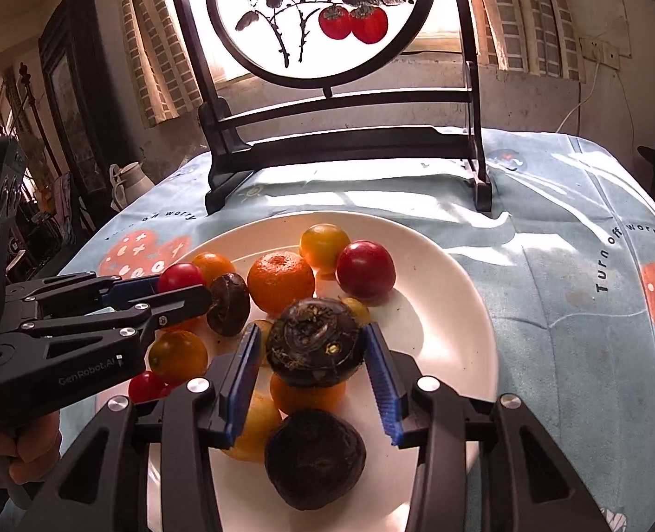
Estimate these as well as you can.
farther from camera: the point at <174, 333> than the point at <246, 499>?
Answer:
Yes.
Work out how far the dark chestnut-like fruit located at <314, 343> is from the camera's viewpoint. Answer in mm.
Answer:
108 millimetres.
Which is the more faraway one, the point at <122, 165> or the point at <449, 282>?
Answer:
The point at <122, 165>.
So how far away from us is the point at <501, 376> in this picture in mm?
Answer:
133 millimetres.
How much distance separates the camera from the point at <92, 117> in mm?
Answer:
898 millimetres.
